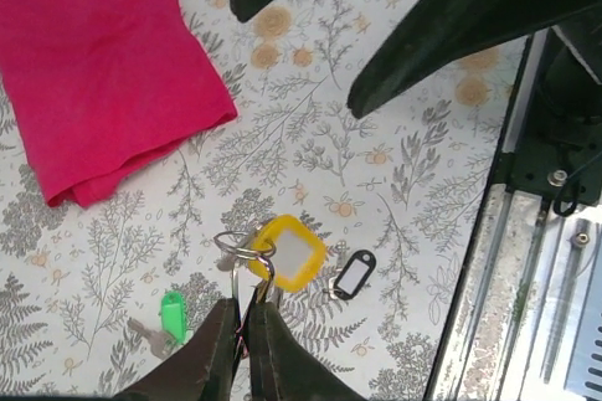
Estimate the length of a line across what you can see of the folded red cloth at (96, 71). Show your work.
True span ≈ 20.7 cm
Edges: (13, 107), (190, 31)
Span in pixels = √((190 - 13)² + (107 - 31)²) = 193 px
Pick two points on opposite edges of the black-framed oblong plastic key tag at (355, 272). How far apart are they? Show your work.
True span ≈ 4.8 cm
Edges: (339, 297), (369, 251)
Span in pixels = √((369 - 339)² + (297 - 251)²) = 55 px
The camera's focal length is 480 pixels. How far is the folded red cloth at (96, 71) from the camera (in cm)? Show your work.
Depth = focal length × true span / span in pixels = 480 × 20.7 / 193 = 51.5 cm
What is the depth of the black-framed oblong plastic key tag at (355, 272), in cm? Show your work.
Depth = focal length × true span / span in pixels = 480 × 4.8 / 55 = 41.9 cm
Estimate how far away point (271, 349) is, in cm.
9.9
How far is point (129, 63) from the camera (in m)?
0.494
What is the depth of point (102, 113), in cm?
48.3
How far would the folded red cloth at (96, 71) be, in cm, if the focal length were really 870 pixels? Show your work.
Depth = focal length × true span / span in pixels = 870 × 20.7 / 193 = 93.3 cm
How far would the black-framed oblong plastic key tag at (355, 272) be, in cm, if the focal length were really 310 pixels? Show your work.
Depth = focal length × true span / span in pixels = 310 × 4.8 / 55 = 27.1 cm
